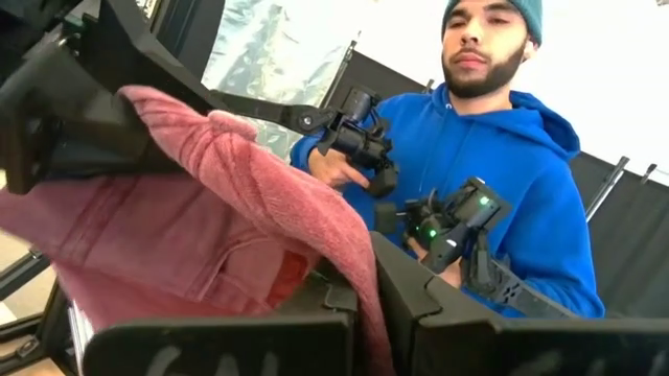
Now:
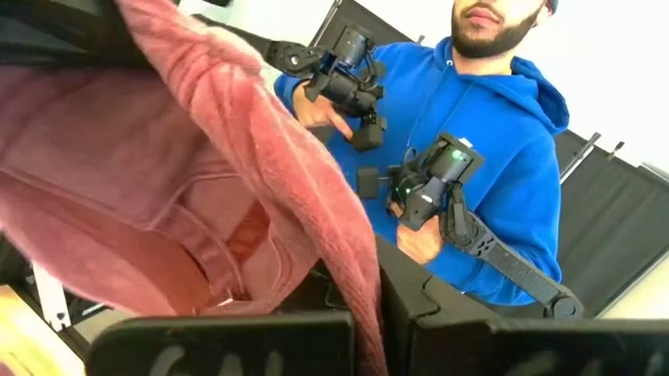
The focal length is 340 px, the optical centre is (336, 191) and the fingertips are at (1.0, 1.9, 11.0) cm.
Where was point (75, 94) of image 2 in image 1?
[131, 196]
